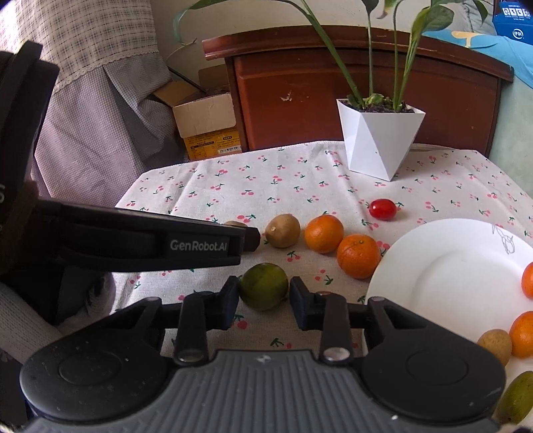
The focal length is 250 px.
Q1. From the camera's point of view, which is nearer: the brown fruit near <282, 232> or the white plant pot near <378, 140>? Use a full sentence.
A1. Of the brown fruit near <282, 232> and the white plant pot near <378, 140>, the lower depth value goes to the brown fruit.

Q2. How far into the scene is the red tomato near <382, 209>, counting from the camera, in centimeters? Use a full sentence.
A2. The red tomato near <382, 209> has a depth from the camera of 20.6 centimeters.

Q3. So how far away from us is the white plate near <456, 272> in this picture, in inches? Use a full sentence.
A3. In camera coordinates, the white plate near <456, 272> has a depth of 5.7 inches.

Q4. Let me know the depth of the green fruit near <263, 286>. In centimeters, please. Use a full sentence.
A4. The camera sees the green fruit near <263, 286> at a depth of 12.8 centimeters.

